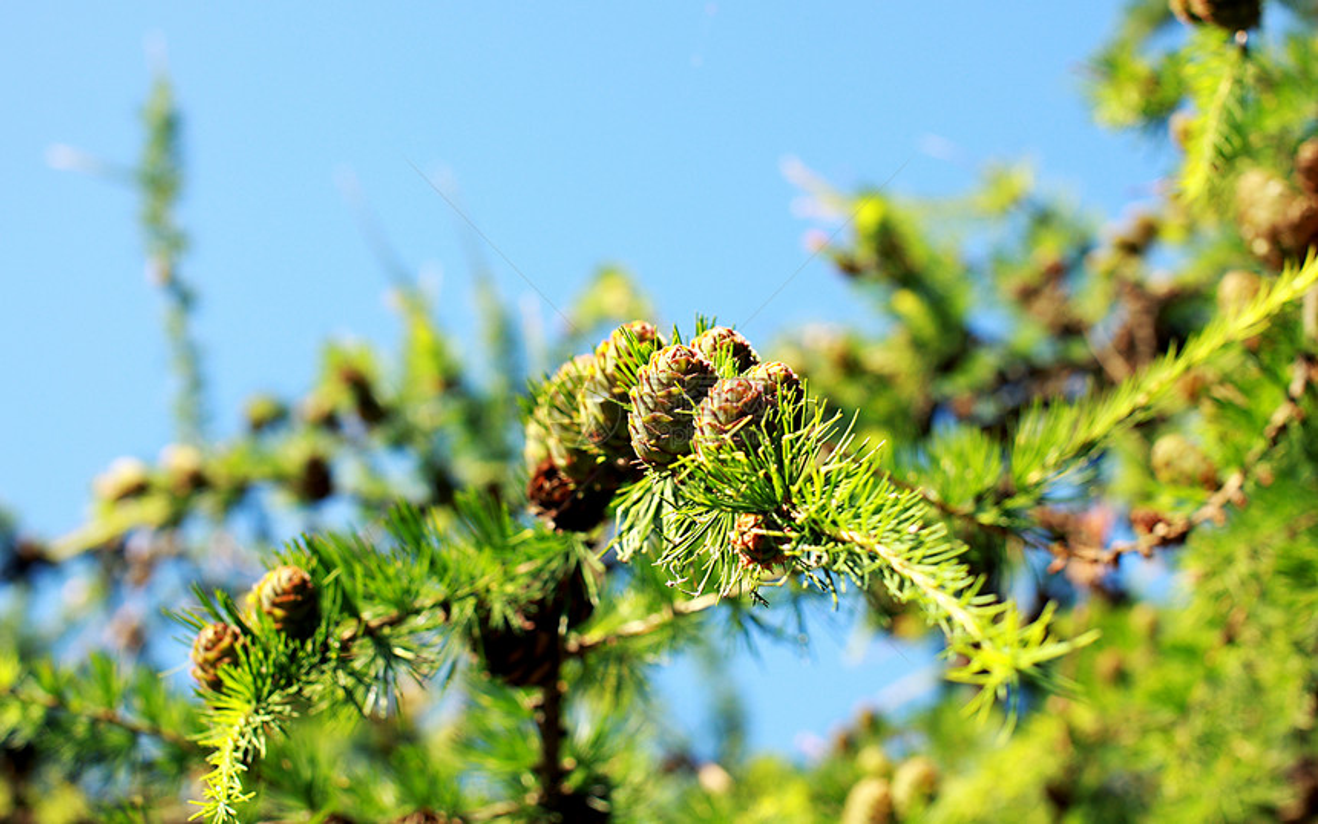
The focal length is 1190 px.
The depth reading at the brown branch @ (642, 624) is 330 millimetres.
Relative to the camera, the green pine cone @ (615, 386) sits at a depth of 259 millimetres.
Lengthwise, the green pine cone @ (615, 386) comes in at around 29 millimetres.
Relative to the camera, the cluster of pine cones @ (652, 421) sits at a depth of 233 millimetres.
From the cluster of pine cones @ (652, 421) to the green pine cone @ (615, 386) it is 29 millimetres.
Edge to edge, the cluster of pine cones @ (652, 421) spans 58 millimetres.
